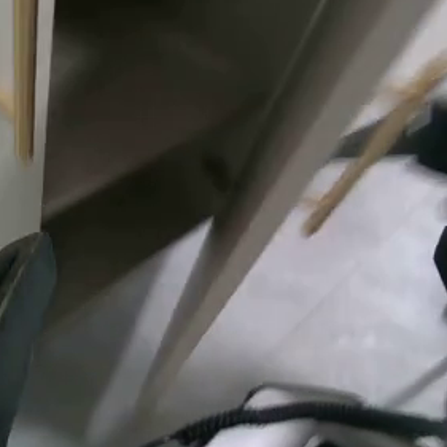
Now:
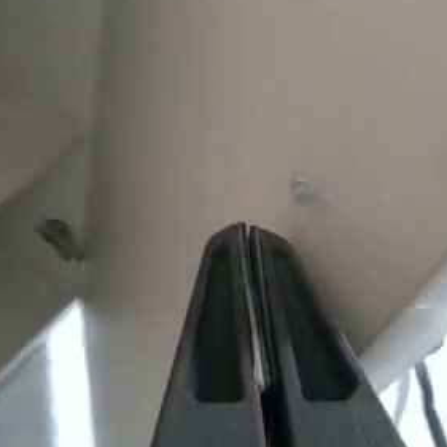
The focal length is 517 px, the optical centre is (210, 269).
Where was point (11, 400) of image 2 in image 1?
[145, 282]
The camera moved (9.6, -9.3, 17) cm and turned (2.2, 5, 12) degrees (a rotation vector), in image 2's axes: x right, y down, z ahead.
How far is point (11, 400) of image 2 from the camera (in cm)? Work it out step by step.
In image 1: (145, 282)
Lens distortion: small
With the camera's turn undone = (145, 282) rotated by (-2.2, -5, -12) degrees = (105, 320)
Shift in x = 105 − 11 = 94 px
Pixels from centre = 105 − 210 = -105 px
Depth = (focal length × move right − pixels from centre × move ahead) / shift = (517 × 9.6 − (-105) × 17) / 94 = (4963.2 − (-1785)) / 94 = 6748.2 / 94 = 71.8 cm
